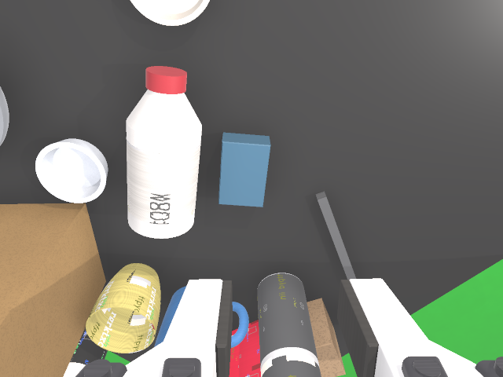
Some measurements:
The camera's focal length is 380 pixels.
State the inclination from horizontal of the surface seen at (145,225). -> 18°.
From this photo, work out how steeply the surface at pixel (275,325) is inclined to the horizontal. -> 90°.
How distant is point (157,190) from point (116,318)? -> 18.4 centimeters.
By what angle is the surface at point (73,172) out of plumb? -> 90°.
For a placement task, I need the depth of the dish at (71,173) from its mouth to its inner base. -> 1.6 centimeters.
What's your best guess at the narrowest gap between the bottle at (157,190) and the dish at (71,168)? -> 2.4 centimeters.
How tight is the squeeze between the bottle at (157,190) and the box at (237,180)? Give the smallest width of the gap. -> 1.8 centimeters.
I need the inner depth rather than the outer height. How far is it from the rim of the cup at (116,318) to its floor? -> 6.3 centimeters.
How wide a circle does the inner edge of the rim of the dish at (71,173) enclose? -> 5.1 centimeters.
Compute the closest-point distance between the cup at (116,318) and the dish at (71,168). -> 8.5 centimeters.
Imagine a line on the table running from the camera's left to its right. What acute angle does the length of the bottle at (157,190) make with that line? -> 82°.
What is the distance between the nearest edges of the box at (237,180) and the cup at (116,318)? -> 11.5 centimeters.
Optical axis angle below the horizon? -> 61°.
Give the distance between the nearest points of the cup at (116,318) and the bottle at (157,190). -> 7.3 centimeters.
